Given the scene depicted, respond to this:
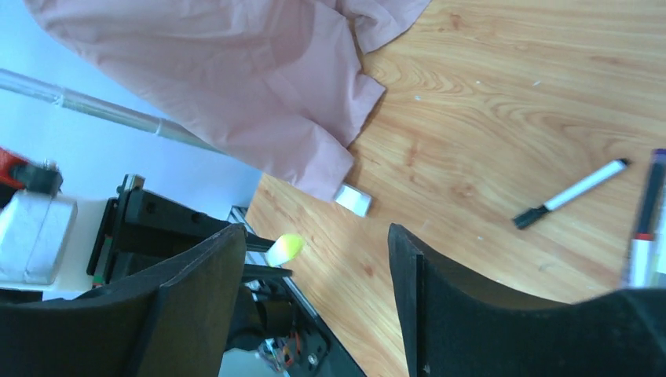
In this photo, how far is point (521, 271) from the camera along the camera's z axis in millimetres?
331

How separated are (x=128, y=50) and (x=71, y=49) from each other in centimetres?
4.9

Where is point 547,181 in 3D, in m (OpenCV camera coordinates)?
(0.212, -0.005, 0.328)

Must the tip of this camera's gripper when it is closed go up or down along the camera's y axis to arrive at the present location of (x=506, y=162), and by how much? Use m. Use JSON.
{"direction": "up", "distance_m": 0.045}

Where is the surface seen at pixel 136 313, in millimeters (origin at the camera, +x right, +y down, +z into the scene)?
(-38, 25, 65)

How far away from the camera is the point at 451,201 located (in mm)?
396

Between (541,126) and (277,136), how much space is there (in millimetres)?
324

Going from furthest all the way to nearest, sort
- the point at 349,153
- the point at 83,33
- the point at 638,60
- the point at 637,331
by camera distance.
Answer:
the point at 349,153
the point at 83,33
the point at 638,60
the point at 637,331

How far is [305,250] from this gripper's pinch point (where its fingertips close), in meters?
0.435

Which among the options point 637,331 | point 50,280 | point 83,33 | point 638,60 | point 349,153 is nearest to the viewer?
point 637,331

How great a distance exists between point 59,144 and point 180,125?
8.86 inches

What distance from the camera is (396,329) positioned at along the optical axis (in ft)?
1.384

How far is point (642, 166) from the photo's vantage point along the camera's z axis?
0.278 metres

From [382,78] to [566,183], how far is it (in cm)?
28.8

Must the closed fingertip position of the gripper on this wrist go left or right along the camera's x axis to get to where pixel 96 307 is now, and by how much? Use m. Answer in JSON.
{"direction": "left", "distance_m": 0.033}

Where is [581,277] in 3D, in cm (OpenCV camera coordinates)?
(22.2, 8.0, 29.5)

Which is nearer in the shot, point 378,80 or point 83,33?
point 83,33

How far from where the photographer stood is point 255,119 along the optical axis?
0.481 m

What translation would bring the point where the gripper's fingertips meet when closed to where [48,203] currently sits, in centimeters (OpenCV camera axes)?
(-12.3, -1.2, 0.3)

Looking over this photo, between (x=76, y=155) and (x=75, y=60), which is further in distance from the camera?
(x=76, y=155)

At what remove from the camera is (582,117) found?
1.031 feet

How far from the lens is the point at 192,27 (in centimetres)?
38.4

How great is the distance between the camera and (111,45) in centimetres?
34.4

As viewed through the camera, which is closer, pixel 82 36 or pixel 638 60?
pixel 638 60

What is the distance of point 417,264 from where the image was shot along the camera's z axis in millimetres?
98

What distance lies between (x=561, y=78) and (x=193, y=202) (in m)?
0.641

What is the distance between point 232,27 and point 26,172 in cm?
32.1
